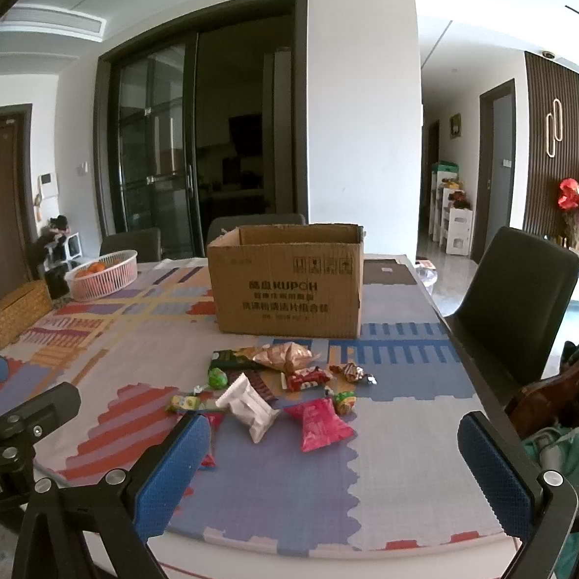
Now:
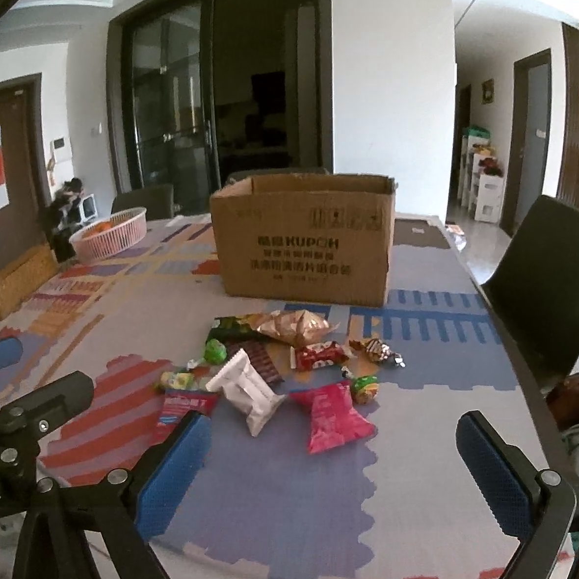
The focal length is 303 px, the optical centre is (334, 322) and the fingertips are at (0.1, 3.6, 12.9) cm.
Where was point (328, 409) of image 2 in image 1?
[316, 416]
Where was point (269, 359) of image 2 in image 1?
[264, 384]
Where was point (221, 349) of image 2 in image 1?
[222, 376]
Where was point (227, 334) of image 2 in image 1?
[226, 365]
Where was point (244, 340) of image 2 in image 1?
[241, 369]
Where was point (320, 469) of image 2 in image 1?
[312, 465]
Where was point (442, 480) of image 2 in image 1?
[414, 468]
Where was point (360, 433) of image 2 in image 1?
[343, 435]
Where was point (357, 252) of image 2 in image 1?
[333, 293]
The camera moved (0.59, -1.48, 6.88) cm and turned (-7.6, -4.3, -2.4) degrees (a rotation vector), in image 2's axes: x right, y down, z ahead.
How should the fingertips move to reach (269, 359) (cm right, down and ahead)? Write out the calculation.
Match in image 1: (264, 384)
Lens distortion: too large to triangulate
Estimated depth ~ 31.1 cm
Right of the camera ~ -6.8 cm
Down from the camera ~ 3.9 cm
From the fingertips = (right, down, depth) - fingertips = (-6.8, 3.9, 31.1) - (0.1, 3.6, 12.9) = (-6.9, 0.3, 18.2) cm
Would the fingertips close on that exact spot? no
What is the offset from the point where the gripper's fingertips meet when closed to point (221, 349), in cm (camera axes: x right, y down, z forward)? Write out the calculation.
Match in image 1: (222, 376)
Lens distortion: small
Without the rotation = (222, 376) rotated by (7.6, 4.3, 2.4) degrees = (247, 330)
Disparity in x = 247 - 221 = 26 px
Pixels from centre = 247 - 334 = -87 px
Depth = (focal length * move right - pixels from centre * move ahead) / disparity = (303 * 0.59 - (-87) * 6.88) / 26 = (178.77 - (-598.56)) / 26 = 777.33 / 26 = 29.9 cm
Right of the camera ~ -11.8 cm
Down from the camera ~ 2.8 cm
From the fingertips = (right, down, depth) - fingertips = (-11.8, 2.8, 29.9) - (0.1, 3.6, 12.9) = (-11.9, -0.8, 17.0) cm
Would the fingertips close on that exact spot? no
